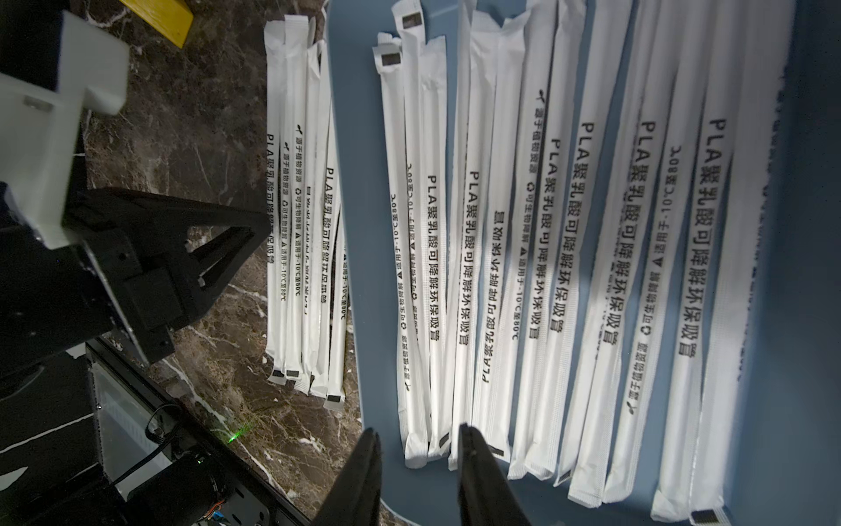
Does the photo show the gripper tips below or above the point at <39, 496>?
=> Above.
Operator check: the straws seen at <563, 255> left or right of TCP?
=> Right.
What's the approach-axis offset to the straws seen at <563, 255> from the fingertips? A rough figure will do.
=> ~7 centimetres.
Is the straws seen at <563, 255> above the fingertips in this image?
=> Yes.
